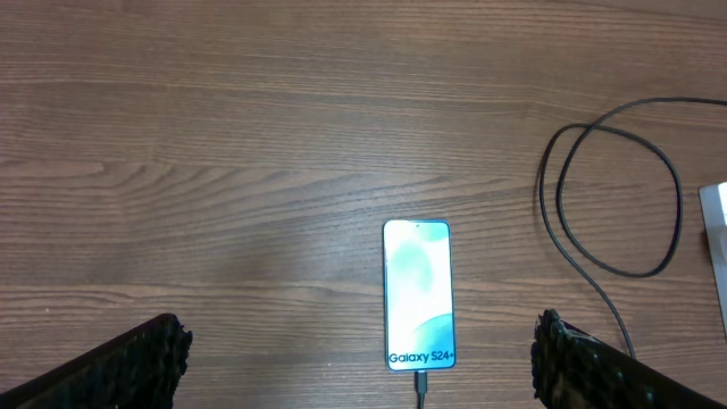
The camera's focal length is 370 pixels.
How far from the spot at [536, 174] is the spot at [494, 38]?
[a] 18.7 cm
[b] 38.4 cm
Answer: a
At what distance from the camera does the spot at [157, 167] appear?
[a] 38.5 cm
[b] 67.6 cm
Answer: a
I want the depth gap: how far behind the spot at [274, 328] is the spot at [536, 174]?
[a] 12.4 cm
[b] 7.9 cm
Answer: b
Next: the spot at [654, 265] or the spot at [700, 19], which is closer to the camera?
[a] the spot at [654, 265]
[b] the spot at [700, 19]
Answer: a
